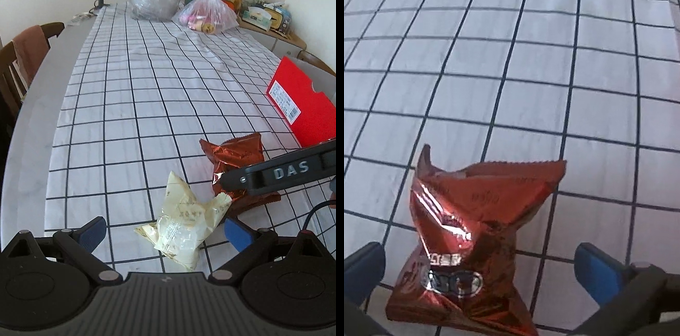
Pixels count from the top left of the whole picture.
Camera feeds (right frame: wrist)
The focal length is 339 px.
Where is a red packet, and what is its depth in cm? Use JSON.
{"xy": [474, 249], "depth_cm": 13.1}
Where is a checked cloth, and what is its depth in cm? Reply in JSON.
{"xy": [533, 17], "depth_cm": 25.5}
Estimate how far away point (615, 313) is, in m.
0.065
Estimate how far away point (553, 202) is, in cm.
19.2
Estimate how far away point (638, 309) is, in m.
0.066
